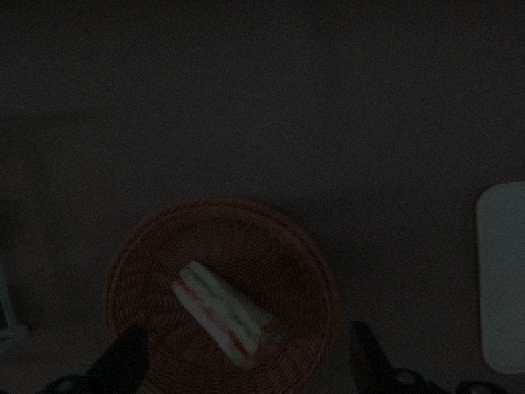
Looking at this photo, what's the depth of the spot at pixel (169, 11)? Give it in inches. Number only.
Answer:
17.6
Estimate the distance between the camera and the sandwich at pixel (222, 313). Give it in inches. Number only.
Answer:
15.3
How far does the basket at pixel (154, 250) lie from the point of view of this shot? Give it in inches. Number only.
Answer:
18.3
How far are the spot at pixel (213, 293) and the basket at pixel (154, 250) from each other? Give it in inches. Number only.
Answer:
4.4
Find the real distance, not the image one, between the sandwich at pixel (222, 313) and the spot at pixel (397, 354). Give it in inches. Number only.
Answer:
10.5
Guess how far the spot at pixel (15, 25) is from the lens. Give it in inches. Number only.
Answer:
18.1
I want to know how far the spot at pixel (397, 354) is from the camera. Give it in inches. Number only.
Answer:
18.7
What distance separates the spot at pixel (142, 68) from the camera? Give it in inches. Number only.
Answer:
18.0
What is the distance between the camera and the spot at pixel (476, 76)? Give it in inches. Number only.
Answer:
16.9
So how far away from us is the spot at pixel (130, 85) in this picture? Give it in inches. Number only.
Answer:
18.1
